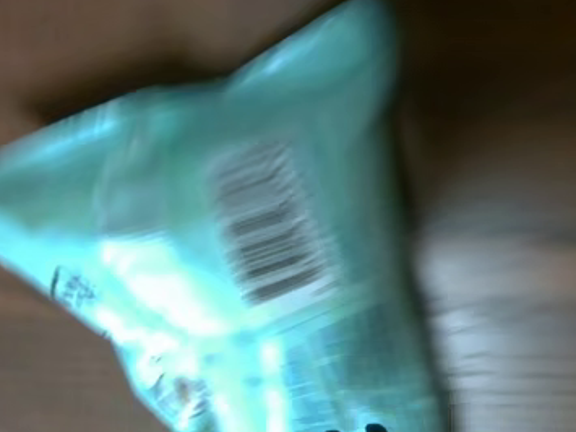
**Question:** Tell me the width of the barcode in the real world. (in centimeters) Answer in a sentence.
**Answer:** A gripper closing on the barcode needs an opening of about 1.6 cm.

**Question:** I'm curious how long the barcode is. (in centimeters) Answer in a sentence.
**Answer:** Based on the photo, the length of the barcode is estimated at 2.8 cm.

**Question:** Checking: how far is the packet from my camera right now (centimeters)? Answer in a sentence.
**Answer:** The camera sees the packet at a depth of 9.7 cm.

